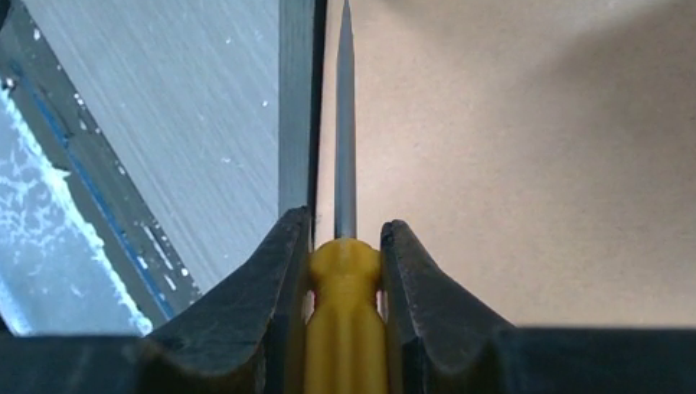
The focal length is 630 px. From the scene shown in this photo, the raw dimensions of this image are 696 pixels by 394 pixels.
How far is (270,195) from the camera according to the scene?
1.067 feet

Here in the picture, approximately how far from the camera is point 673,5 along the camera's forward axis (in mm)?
143

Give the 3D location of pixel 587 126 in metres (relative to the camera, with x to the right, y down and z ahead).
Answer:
(0.067, -0.020, 0.173)

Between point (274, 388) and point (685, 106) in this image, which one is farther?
point (685, 106)

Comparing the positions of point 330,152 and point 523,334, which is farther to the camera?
point 330,152

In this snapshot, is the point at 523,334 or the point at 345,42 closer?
the point at 523,334

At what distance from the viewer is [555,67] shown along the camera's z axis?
0.561ft

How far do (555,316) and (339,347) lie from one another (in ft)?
0.43

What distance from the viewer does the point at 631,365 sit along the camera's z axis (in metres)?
0.03

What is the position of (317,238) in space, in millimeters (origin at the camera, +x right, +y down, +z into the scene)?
(-13, 18, 278)

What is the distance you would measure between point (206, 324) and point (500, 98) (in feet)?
0.43

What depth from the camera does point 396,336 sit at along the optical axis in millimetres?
90

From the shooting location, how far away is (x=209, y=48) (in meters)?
0.31

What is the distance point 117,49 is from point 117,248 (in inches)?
7.00

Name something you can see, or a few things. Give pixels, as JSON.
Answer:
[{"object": "yellow-handled screwdriver", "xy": [345, 119]}]

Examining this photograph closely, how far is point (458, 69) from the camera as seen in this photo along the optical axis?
19.3 cm

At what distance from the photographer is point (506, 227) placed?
209 millimetres

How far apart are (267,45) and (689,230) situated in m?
0.19
